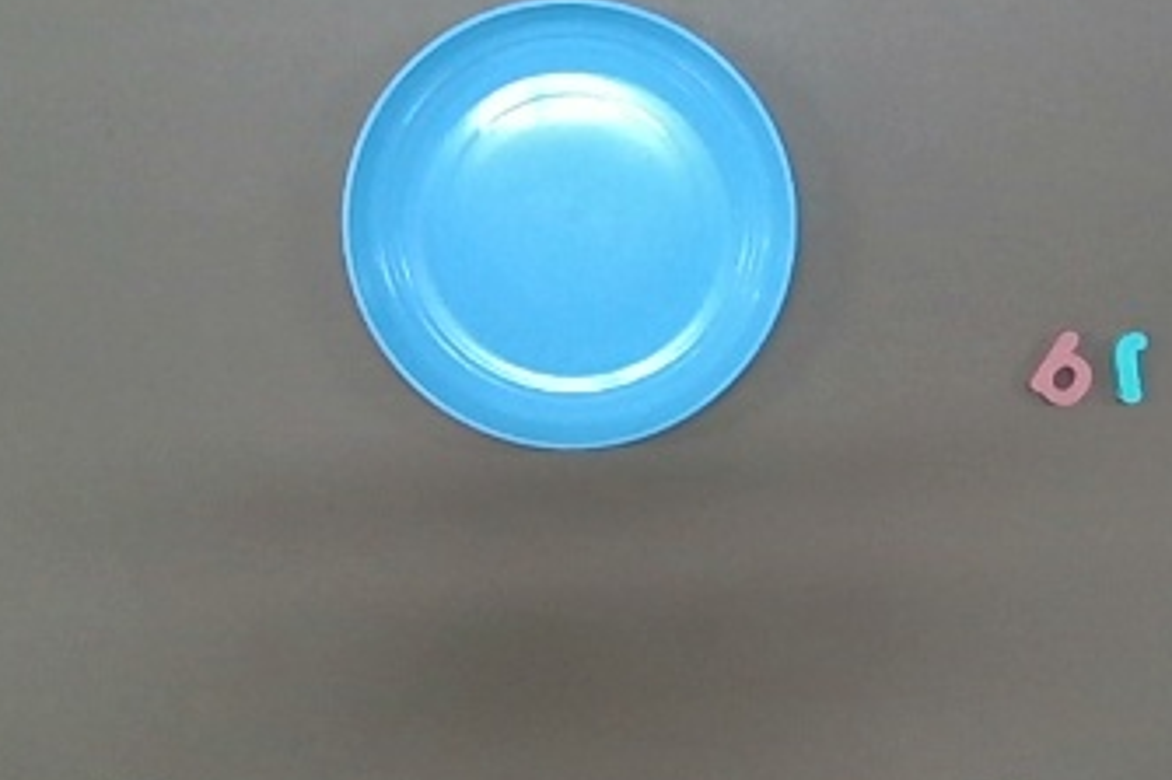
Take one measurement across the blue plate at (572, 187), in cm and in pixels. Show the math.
Physical span ~ 19.7 cm
Opposite edges: (344, 222), (795, 222)
Apparent span = 795 - 344 = 451 px
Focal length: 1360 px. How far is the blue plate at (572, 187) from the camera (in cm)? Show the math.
Depth = focal length * physical span / apparent span = 1360 * 19.7 / 451 = 59.4 cm
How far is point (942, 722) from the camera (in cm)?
64.7
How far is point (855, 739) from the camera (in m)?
0.647
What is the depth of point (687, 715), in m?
0.643
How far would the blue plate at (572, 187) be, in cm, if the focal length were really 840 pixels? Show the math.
Depth = focal length * physical span / apparent span = 840 * 19.7 / 451 = 36.7 cm
